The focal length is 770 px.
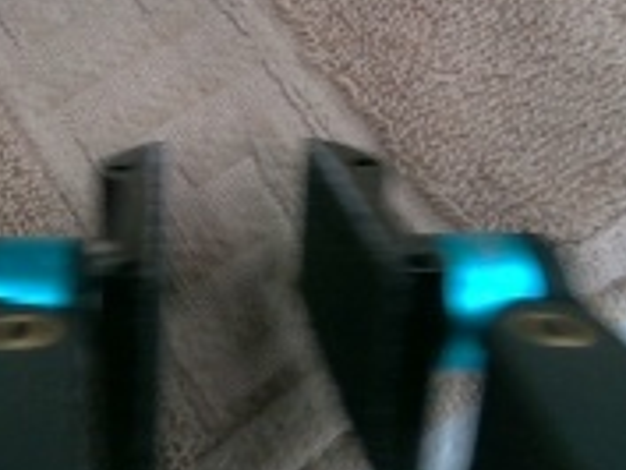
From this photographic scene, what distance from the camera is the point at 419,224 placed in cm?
10.5

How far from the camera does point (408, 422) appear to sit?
0.267 feet

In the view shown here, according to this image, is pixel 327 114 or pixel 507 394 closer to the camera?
pixel 507 394

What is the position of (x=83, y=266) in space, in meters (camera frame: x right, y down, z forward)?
(-0.023, 0.003, 0.075)

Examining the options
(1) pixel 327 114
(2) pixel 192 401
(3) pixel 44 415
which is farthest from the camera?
(1) pixel 327 114

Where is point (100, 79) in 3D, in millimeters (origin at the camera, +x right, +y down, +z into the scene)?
(-35, -26, 123)

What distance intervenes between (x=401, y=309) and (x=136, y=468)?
0.105ft

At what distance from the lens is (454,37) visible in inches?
4.94

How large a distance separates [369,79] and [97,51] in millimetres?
46

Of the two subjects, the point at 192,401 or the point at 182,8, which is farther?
the point at 182,8

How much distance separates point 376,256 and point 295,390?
2.4cm

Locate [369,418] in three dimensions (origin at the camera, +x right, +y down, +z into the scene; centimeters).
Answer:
(0.5, 1.8, 8.1)

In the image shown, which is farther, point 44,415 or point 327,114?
point 327,114

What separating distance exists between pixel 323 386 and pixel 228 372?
11mm

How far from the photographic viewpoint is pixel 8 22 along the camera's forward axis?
130 mm

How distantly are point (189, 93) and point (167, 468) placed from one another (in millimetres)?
58

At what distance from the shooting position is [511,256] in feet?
0.266

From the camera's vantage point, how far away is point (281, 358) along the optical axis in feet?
0.316

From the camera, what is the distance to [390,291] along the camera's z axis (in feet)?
0.252

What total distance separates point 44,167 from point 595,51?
84 millimetres

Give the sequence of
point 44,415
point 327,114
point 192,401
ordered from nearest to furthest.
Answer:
point 44,415 → point 192,401 → point 327,114

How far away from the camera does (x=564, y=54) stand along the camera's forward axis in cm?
12.2

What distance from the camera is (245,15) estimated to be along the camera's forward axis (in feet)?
0.424
